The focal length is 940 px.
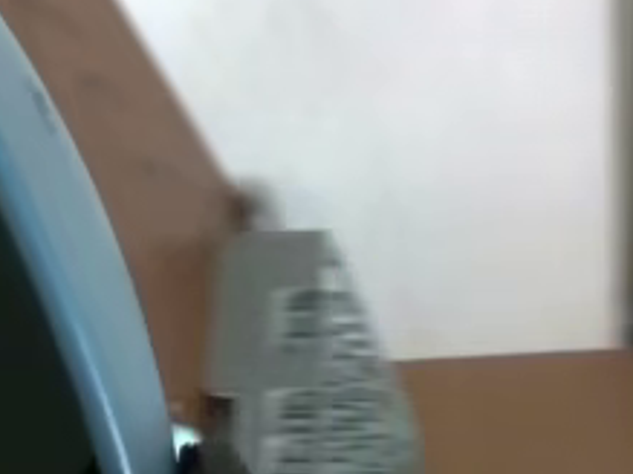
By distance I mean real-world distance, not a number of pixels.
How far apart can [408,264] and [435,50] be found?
0.38 meters

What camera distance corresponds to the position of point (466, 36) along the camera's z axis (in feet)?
2.46

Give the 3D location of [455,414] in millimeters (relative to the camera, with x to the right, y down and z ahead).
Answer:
(172, 229, 1298)

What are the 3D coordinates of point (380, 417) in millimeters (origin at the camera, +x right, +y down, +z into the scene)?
(65, 200, 1103)

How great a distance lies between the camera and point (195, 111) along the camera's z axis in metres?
0.82

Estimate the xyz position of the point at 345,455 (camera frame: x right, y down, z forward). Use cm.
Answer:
(2.2, 20.2, 91.7)

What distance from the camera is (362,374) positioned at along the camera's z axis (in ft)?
3.38

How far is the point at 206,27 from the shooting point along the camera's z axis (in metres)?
0.73

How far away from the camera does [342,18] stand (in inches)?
28.61

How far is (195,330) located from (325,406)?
0.12 meters

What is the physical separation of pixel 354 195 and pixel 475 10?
27.9 cm

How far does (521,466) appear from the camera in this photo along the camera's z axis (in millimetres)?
1251

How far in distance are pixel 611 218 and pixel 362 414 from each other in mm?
319

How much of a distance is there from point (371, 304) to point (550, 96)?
0.43 m

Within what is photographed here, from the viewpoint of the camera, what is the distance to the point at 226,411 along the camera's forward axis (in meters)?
0.81

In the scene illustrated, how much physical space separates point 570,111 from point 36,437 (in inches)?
31.00

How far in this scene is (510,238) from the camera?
1041 millimetres

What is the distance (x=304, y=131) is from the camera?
2.810 feet
